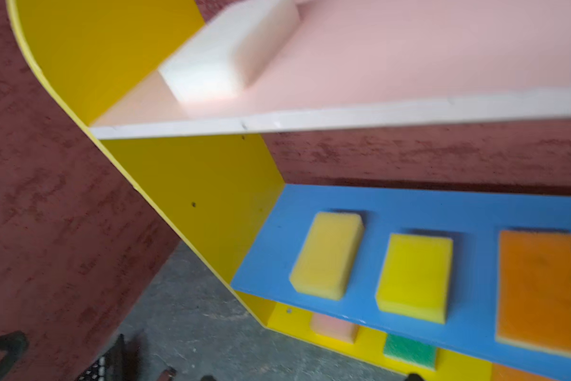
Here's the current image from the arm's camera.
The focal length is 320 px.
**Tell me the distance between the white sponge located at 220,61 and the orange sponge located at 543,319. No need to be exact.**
34 cm

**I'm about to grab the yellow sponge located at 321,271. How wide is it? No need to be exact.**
7 cm

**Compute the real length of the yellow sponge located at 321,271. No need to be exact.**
11 cm

